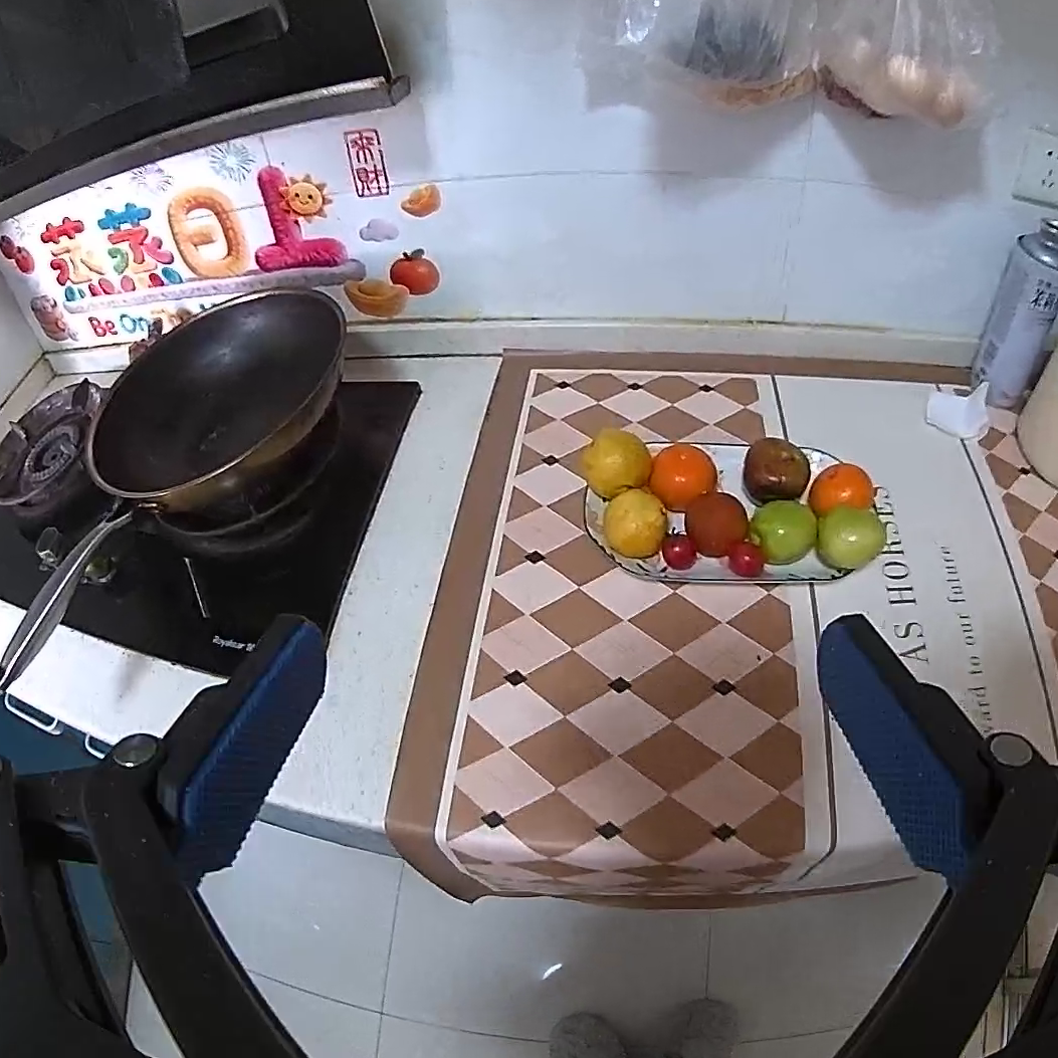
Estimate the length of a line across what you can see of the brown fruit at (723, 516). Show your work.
Real size ≈ 5.3 cm
Edge pixels: (691, 539), (742, 504)
Apparent size = √((742 - 691)² + (539 - 504)²) = 62 px
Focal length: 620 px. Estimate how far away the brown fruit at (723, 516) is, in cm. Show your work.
Distance = focal length · real size / apparent size = 620 · 5.3 / 62 = 53.0 cm
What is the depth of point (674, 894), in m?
0.477
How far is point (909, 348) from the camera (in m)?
0.701
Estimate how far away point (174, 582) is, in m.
0.540
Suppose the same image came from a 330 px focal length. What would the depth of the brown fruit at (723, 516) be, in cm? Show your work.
Distance = focal length · real size / apparent size = 330 · 5.3 / 62 = 28.2 cm
